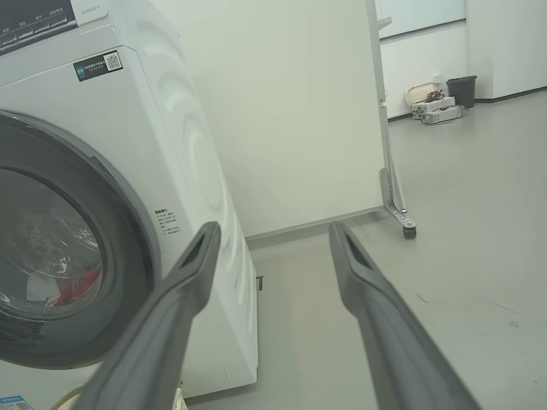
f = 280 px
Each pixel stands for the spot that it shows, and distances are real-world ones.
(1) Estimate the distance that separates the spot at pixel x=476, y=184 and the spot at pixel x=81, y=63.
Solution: They're about 1507 mm apart.
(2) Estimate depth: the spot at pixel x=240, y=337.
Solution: Approximately 555 mm.
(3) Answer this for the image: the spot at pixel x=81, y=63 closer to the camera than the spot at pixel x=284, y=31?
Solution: yes
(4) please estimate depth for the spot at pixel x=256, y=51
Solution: Depth: 905 mm.
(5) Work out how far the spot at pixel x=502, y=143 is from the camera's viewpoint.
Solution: Approximately 1732 mm.
